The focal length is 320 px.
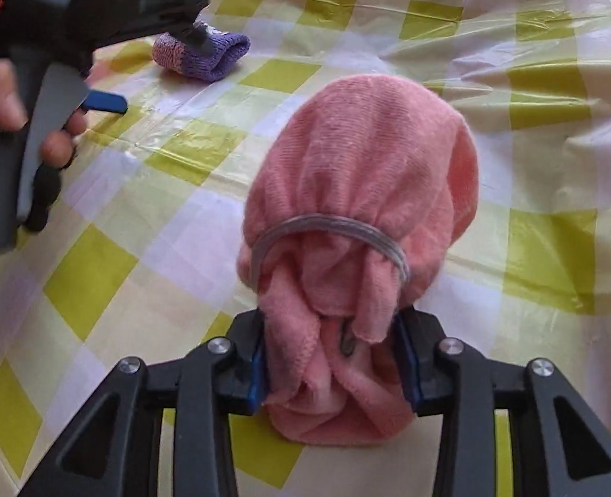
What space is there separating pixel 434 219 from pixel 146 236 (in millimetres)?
136

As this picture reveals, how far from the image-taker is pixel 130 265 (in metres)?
0.140

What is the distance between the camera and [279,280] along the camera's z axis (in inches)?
3.43

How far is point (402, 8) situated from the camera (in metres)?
0.264

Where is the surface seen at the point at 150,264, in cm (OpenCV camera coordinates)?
(-7.5, 0.9, 14.0)

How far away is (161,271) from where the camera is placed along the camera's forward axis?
0.138 meters

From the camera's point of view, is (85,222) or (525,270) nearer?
(525,270)

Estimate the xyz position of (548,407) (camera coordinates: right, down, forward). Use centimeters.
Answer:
(5.6, 4.1, 5.2)

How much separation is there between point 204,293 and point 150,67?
30.0cm

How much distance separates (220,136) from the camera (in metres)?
0.196

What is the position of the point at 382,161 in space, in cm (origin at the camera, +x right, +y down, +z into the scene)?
(1.9, -2.2, 7.6)

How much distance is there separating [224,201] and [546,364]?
0.519ft

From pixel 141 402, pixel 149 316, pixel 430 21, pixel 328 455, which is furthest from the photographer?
pixel 430 21

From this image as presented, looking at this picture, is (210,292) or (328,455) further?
(210,292)

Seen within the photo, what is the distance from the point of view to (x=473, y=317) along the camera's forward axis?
0.400 feet

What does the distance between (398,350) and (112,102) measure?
0.282 meters

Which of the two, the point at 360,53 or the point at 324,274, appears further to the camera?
the point at 360,53

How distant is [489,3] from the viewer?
21.2 cm

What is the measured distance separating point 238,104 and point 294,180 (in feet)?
0.556

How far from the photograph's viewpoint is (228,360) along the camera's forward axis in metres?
0.082

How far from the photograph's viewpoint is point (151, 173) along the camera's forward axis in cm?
17.7

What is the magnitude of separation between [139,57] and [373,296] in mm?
396

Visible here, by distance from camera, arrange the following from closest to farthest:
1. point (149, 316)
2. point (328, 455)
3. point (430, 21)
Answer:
1. point (328, 455)
2. point (149, 316)
3. point (430, 21)
